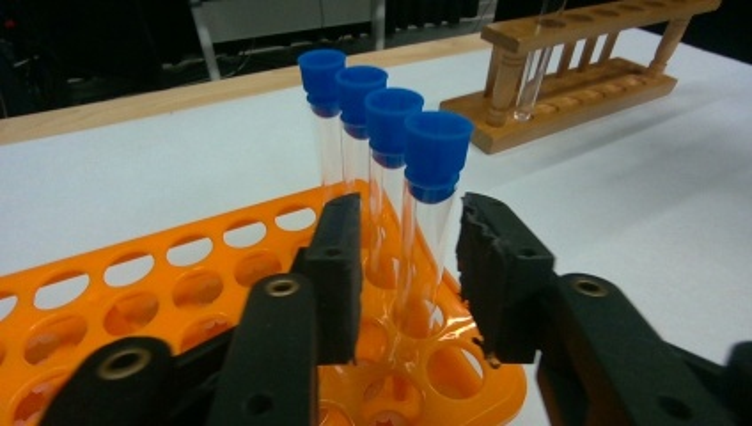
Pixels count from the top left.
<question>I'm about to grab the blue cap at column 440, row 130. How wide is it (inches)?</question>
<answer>My estimate is 0.6 in.</answer>
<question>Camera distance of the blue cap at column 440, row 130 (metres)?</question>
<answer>Around 0.086 m.</answer>
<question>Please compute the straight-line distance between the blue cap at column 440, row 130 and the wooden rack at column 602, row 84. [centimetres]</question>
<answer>~35.7 cm</answer>
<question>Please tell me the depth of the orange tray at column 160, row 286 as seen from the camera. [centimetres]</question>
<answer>About 14.3 cm.</answer>
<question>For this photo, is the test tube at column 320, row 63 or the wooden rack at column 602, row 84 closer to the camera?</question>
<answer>The test tube, by the look of it.</answer>
